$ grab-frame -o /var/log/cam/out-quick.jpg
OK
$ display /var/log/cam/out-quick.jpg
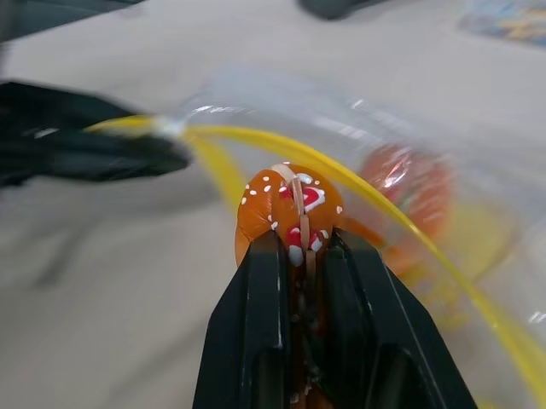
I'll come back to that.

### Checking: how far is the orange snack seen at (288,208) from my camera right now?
about 8.9 cm

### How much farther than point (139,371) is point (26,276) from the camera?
about 3.7 cm

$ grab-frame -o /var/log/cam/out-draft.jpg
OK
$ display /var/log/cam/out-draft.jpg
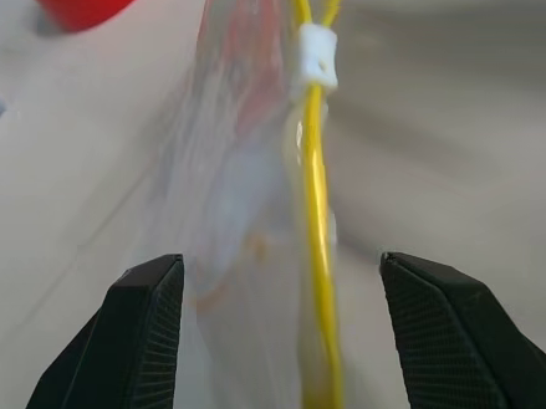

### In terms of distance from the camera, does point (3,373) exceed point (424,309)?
yes

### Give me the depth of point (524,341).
about 6.8 cm

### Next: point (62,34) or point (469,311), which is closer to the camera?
point (469,311)

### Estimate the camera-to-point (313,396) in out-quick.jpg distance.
about 6.9 cm

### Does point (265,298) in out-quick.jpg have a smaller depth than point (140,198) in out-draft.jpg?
yes

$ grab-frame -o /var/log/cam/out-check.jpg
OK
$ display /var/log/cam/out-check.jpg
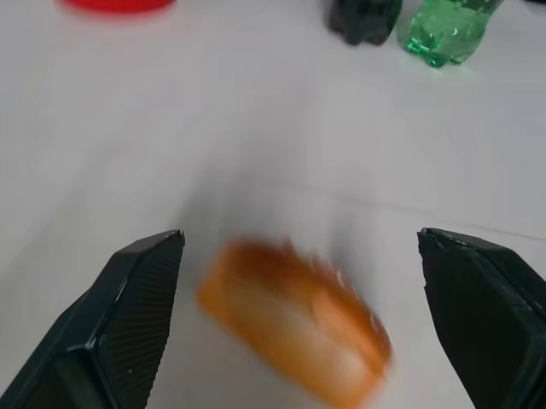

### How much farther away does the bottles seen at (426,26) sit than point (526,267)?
about 22.3 cm

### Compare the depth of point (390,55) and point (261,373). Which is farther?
point (390,55)

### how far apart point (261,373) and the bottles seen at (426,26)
about 30.7 cm

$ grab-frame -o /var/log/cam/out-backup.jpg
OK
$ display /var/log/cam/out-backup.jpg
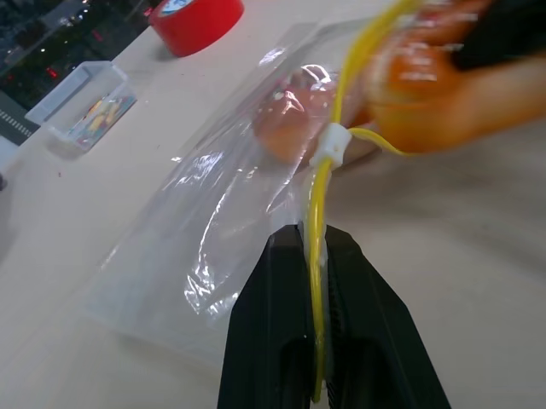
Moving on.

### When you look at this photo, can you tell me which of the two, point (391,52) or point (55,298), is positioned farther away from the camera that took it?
point (55,298)

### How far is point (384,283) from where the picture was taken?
about 6.8 cm

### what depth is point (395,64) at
about 10.9 cm

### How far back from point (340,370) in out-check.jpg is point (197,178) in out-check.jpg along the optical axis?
about 7.3 cm

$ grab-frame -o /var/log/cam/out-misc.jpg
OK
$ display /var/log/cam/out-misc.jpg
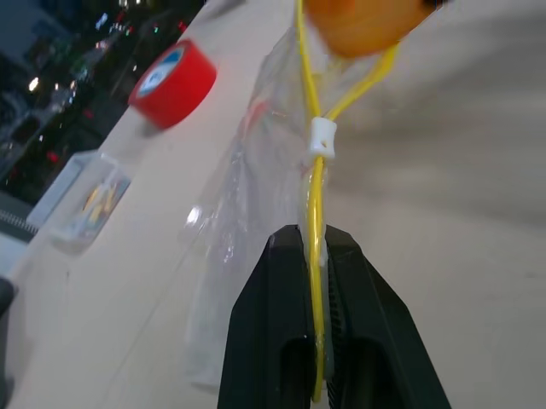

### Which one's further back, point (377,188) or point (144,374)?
point (144,374)

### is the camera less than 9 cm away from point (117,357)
no

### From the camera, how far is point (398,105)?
about 18.0 cm

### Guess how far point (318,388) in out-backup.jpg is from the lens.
about 6.4 cm

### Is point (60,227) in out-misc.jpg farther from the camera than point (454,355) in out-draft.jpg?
yes

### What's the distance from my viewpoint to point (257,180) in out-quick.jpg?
about 10.1 cm

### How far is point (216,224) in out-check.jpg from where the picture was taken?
about 17.3 cm

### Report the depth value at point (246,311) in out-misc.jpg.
about 6.5 cm

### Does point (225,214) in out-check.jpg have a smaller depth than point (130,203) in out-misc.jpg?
yes

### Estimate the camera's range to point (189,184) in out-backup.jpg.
about 22.4 cm

